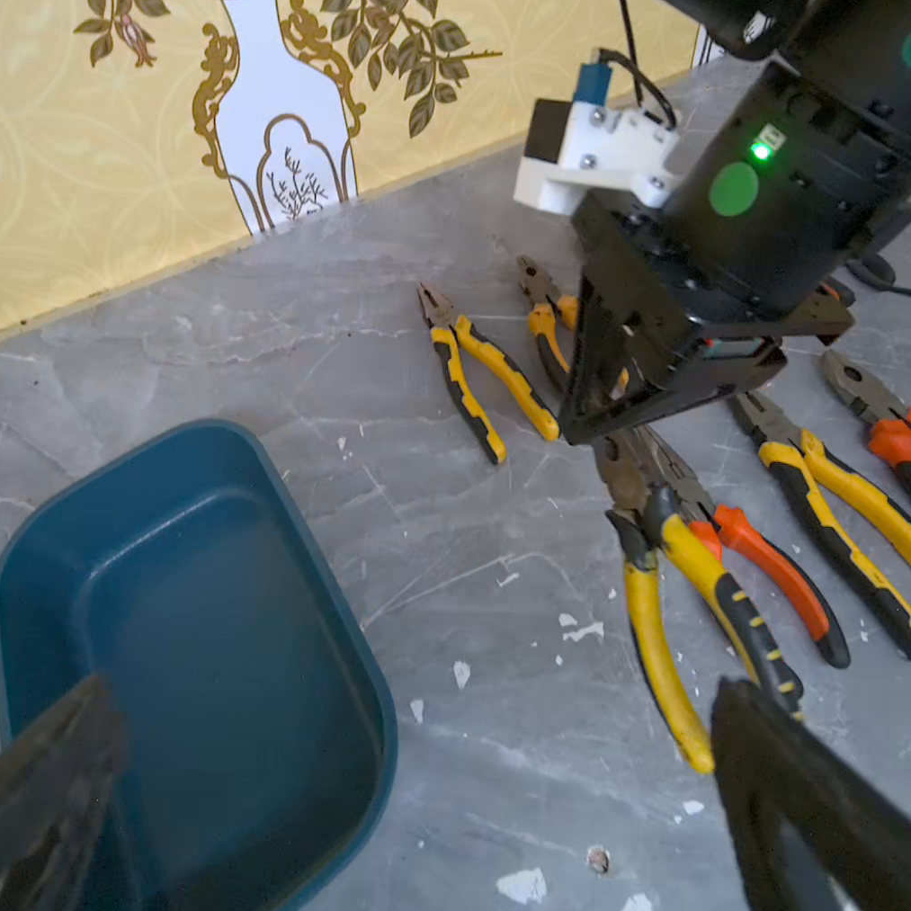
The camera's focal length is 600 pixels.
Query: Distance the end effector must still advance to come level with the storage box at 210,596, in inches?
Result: ~8.4 in
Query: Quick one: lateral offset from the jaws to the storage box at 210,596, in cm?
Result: left by 12.2 cm
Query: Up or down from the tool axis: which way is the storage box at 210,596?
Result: down
